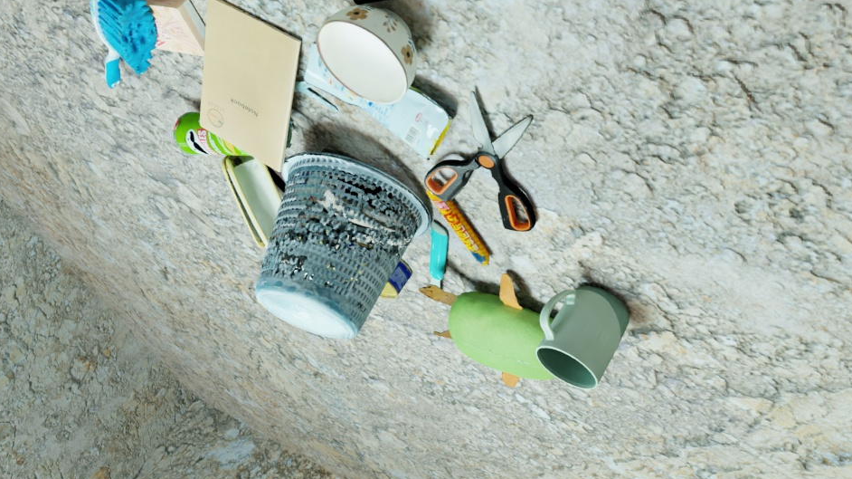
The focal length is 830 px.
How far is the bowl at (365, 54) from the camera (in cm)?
87.8
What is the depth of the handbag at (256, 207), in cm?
134.5
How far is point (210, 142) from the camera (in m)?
1.21
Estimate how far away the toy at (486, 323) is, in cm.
120.2
